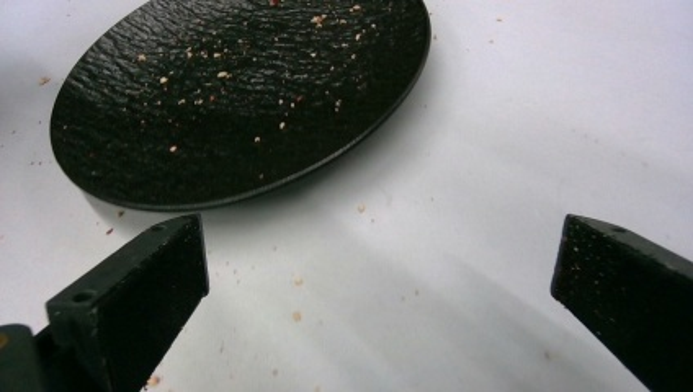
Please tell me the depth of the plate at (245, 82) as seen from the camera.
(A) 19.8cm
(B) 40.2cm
A

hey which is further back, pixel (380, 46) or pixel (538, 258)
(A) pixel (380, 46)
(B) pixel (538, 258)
A

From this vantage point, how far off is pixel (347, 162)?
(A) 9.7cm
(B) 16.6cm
B

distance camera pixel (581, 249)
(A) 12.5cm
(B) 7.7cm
B

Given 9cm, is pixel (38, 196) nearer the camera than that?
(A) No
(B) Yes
A

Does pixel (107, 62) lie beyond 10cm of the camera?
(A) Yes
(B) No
A

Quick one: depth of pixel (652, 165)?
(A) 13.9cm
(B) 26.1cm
A

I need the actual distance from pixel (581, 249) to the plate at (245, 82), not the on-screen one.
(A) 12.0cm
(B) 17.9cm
B

